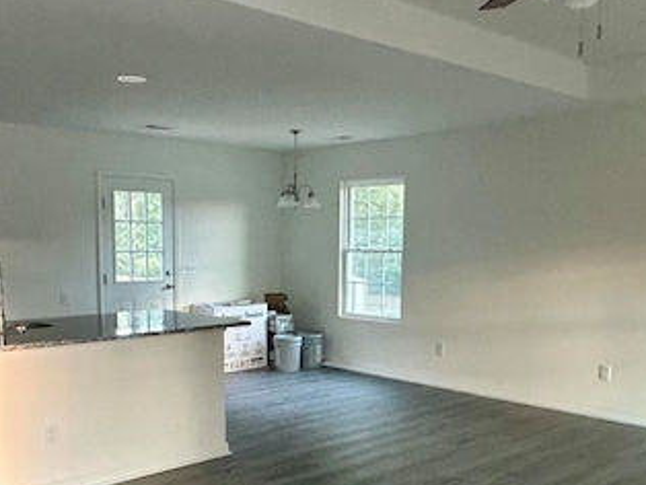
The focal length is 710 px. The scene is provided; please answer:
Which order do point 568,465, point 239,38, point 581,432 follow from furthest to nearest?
point 581,432, point 568,465, point 239,38

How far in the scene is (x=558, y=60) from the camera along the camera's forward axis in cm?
525

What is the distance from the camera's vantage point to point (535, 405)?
244 inches

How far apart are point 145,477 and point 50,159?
381cm

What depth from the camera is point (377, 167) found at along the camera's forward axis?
769 centimetres

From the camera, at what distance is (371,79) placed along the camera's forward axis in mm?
4701

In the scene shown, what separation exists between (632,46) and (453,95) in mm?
1182

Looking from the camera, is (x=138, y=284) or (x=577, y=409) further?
(x=138, y=284)

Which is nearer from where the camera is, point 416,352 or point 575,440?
point 575,440

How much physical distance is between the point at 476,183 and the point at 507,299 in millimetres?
1124

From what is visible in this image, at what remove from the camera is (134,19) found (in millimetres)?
3466

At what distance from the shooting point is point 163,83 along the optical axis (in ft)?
16.1

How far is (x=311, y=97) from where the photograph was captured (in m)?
5.33

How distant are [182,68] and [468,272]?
11.6 ft

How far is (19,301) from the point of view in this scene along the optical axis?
6.61 metres

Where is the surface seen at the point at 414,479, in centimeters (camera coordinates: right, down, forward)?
(56, 146, 421)

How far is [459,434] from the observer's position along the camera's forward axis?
17.2ft

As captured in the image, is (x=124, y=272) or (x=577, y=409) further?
(x=124, y=272)

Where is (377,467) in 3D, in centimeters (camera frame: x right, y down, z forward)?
(35, 146, 444)

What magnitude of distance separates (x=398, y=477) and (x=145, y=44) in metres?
2.90

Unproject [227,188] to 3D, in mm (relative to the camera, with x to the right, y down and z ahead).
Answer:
(-1114, -604, 8270)

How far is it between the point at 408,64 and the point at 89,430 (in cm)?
286

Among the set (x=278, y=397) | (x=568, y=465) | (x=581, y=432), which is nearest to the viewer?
(x=568, y=465)
